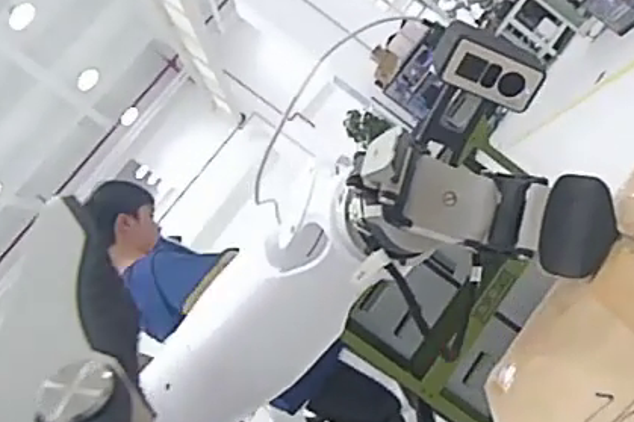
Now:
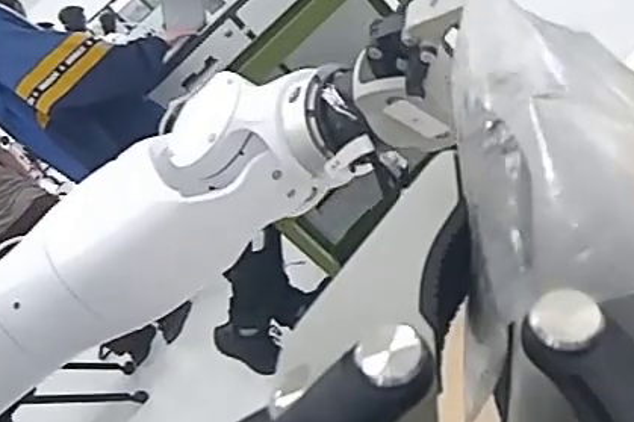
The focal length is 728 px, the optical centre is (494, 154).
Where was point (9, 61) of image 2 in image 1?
[175, 284]
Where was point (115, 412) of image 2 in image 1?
out of view
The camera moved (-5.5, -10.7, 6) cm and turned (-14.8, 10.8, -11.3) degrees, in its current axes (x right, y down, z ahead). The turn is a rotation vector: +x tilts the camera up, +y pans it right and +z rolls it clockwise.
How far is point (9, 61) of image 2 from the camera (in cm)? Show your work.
Same point in image 1: (175, 284)
Lens distortion: too large to triangulate
Depth: about 159.2 cm
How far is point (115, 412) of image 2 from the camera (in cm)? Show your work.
Same point in image 1: out of view, so can't triangulate
Depth: about 273.4 cm
